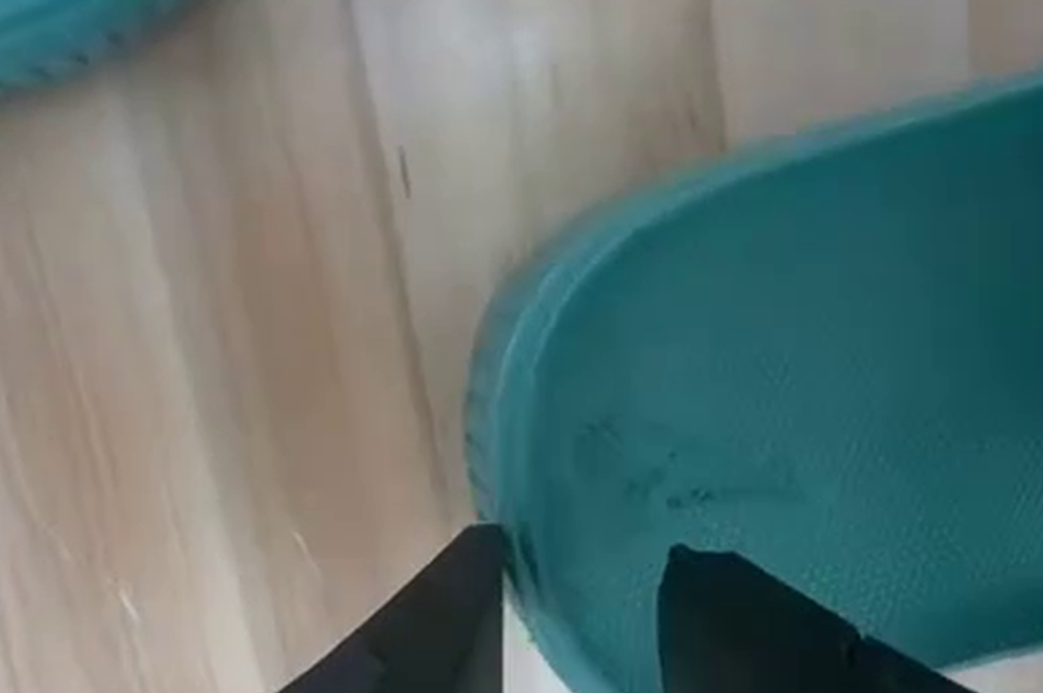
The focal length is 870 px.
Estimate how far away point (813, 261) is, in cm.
13.0
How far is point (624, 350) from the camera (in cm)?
12.8
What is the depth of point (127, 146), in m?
0.121
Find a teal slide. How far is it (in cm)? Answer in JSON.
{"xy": [934, 361], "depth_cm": 13.6}
